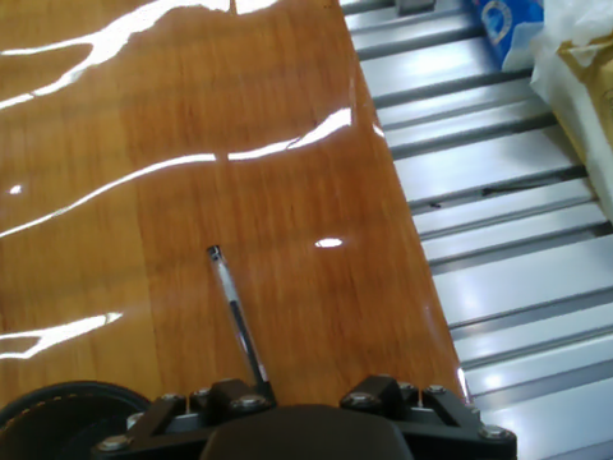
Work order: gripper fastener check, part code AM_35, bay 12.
- What's the depth of the pen seen at 238,313 in this frame? (in centimetres)
- 33.2 cm
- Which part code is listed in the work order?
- AM_35
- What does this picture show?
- A pen lies on a shiny wood-grain surface in front of a black gripper, with a ridged metallic surface and some packaging off to the right.
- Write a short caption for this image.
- Pen on a glossy wood-grain surface
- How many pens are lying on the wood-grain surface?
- One
- Work out how far the point at 548,138 is from the camera's viewpoint. (in centimetres)
- 37.8 cm
